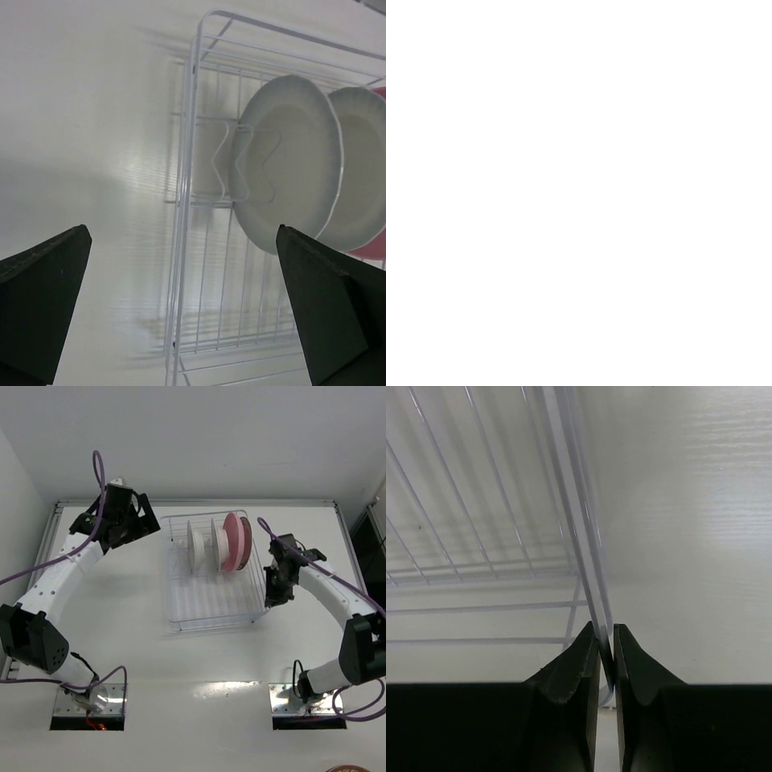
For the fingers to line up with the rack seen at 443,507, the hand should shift 11.6 cm left.
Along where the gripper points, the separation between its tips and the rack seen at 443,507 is 10.9 cm.
